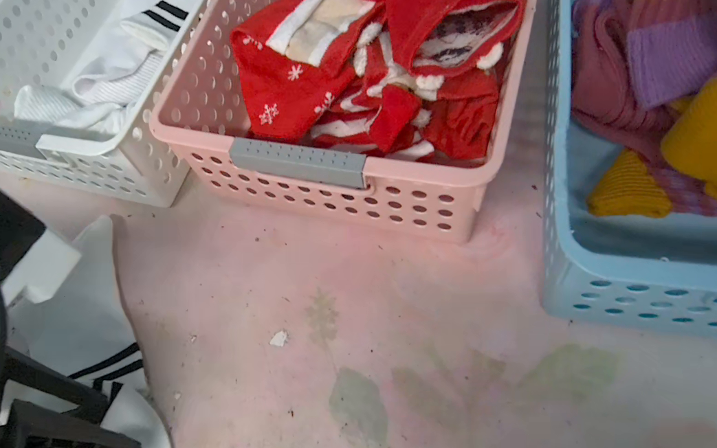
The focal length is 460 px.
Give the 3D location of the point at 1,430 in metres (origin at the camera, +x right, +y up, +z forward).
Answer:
(-0.154, -0.083, 0.175)

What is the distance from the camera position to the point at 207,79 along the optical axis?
334mm

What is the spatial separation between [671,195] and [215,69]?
301 millimetres

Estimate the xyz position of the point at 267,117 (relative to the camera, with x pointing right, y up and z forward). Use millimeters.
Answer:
(-68, 71, 335)

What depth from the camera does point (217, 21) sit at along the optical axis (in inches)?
13.25

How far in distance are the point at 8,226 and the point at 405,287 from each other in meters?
0.22

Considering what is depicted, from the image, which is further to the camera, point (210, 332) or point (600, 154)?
point (600, 154)

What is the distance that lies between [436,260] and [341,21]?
175 mm

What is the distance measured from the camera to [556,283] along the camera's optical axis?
0.25 m

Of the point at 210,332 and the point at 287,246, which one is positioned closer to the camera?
the point at 210,332

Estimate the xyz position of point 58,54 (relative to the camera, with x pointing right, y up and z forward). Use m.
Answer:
(-0.301, 0.158, 0.432)

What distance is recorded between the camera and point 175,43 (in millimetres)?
316

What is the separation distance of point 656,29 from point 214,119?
0.28 metres

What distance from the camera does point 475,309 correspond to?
0.29 metres

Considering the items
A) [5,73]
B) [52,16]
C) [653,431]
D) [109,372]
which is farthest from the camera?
[52,16]

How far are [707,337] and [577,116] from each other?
0.447 ft

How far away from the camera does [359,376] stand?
0.28 metres

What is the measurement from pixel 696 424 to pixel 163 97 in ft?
1.13

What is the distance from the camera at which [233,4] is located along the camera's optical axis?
354 millimetres

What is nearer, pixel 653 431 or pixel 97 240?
pixel 653 431

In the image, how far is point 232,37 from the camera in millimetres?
336

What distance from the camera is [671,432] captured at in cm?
25.5

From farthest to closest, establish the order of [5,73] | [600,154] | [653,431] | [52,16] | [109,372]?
1. [52,16]
2. [5,73]
3. [600,154]
4. [109,372]
5. [653,431]
